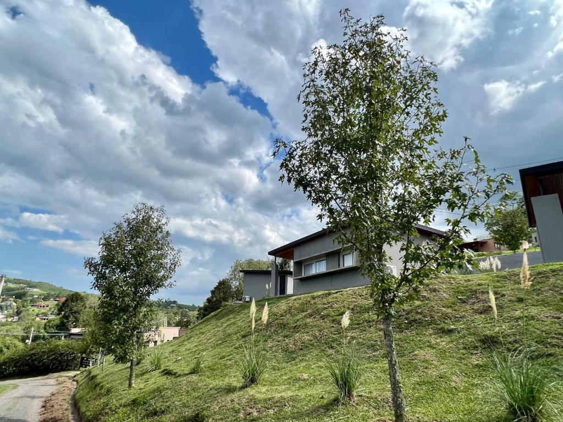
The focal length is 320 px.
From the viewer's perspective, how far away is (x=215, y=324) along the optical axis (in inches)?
965

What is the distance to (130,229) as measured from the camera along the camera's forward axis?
51.3 feet

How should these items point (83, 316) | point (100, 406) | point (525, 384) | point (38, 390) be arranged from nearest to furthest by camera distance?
point (525, 384) → point (100, 406) → point (38, 390) → point (83, 316)

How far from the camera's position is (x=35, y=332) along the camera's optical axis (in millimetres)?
70062

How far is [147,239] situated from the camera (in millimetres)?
15641

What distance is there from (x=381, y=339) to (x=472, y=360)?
3.38 m

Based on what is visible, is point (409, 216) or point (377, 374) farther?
point (377, 374)

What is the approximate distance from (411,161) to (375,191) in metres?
0.92

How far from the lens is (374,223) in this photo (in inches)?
215

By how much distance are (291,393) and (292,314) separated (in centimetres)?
900

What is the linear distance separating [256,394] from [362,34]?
350 inches

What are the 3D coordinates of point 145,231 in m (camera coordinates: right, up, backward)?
(-6.64, -0.98, -15.70)

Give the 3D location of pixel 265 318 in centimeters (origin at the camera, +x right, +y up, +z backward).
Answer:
(-48, -320, -952)

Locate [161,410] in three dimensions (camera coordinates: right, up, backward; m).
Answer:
(-3.51, -5.82, -9.39)

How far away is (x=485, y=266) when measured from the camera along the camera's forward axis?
1556cm

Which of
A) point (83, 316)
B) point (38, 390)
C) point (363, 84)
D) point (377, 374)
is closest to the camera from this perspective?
point (363, 84)

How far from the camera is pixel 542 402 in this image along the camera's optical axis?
479 centimetres

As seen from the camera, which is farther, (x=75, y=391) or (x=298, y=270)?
(x=298, y=270)

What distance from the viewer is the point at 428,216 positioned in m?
5.55

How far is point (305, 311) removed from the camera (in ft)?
54.9

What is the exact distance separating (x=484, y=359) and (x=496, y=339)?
1322mm

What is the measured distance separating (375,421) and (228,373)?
672cm

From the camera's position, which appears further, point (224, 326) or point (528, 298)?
point (224, 326)
